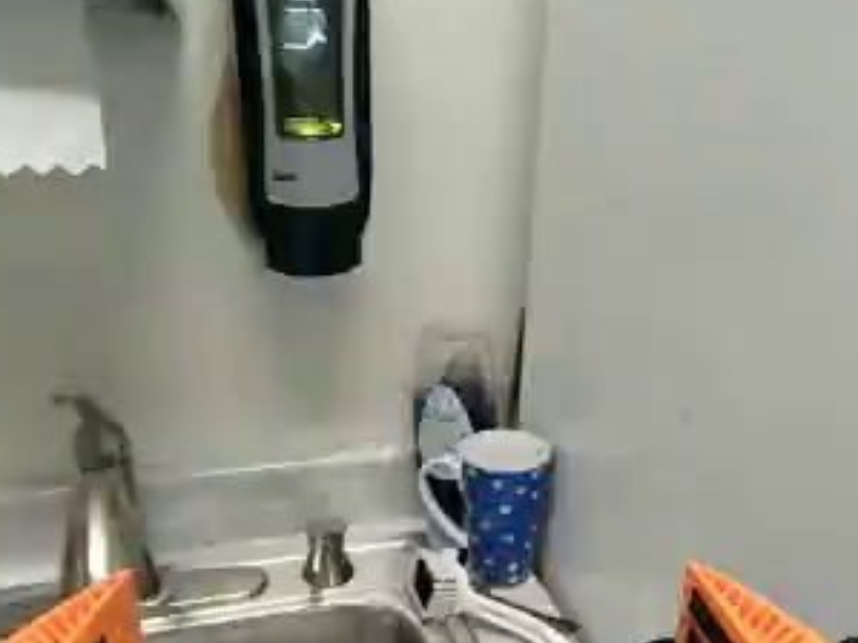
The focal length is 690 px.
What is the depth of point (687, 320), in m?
0.45
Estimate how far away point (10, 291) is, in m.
0.64
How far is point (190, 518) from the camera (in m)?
0.75
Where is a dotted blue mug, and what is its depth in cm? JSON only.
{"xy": [500, 469], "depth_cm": 64.9}
